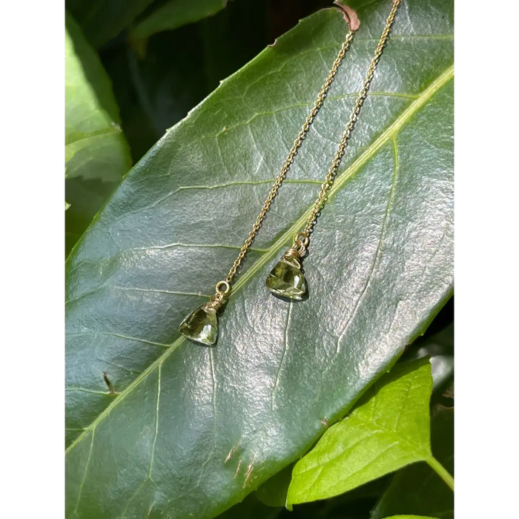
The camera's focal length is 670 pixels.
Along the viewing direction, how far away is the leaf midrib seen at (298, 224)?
The z-distance from the camera to the leaf midrib seen at (298, 224) is 11.3 cm.
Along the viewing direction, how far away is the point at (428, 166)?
The z-distance from the camera to the point at (428, 166) is 10.6 cm.
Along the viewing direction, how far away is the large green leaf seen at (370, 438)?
The z-distance from the camera to the large green leaf seen at (370, 438) is 10.0 cm.
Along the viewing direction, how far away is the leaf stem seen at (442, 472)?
The z-distance from the camera to the leaf stem seen at (442, 472) is 10.1 cm.
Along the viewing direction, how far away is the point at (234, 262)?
The z-distance from the camera to the point at (234, 262) is 11.4 cm.
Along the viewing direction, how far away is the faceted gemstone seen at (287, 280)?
The z-distance from the camera to the faceted gemstone seen at (287, 280) is 11.0 cm.
